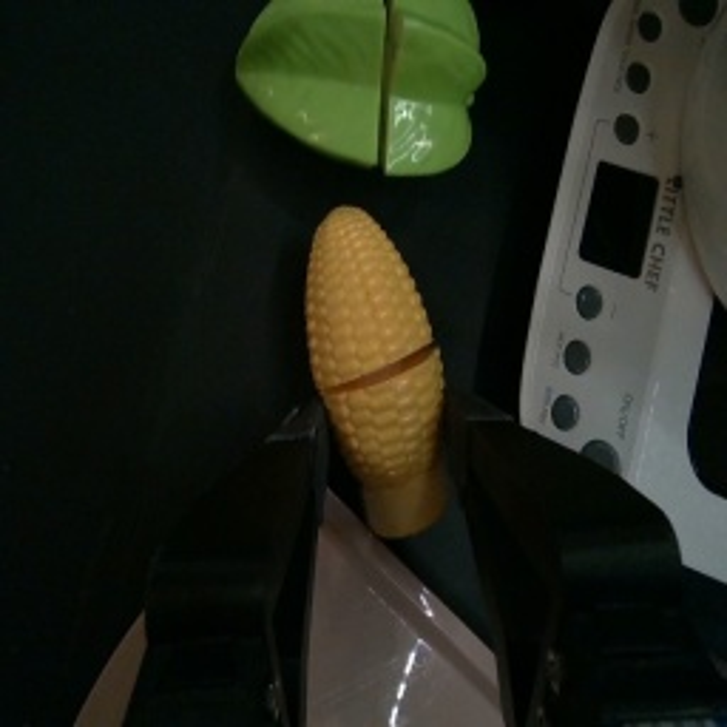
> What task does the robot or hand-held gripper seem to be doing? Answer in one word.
Grasping
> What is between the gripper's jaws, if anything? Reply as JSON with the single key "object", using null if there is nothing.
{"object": "yellow toy corn"}
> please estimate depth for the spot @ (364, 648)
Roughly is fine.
16 cm
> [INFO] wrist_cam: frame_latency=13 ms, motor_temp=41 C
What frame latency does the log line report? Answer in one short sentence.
The frame latency is 13 ms.
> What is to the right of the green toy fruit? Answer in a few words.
A white panel with buttons
